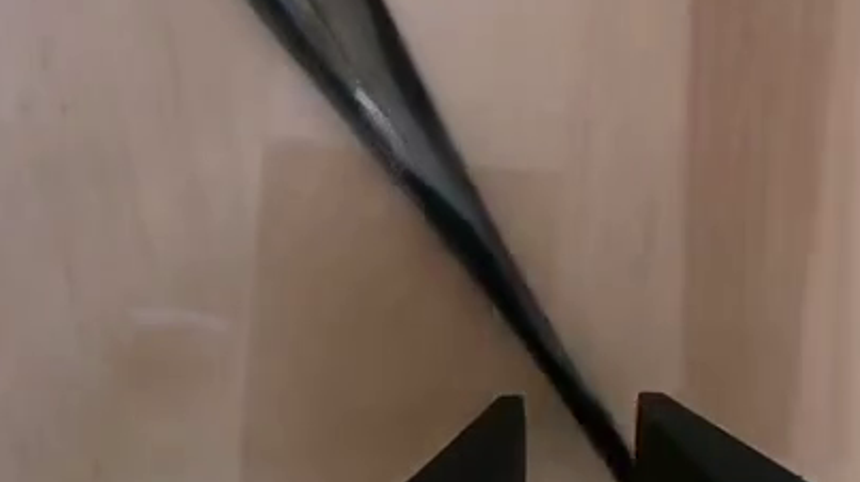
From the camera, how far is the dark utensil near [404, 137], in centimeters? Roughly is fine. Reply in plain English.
From the look of it, the dark utensil near [404, 137] is 11 centimeters from the camera.

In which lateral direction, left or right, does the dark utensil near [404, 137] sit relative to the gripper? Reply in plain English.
Horizontally, the dark utensil near [404, 137] is offset from the gripper to the left.

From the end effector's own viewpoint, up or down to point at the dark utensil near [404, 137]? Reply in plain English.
For the fingers to point right at the dark utensil near [404, 137], the wrist-cam view says move up.

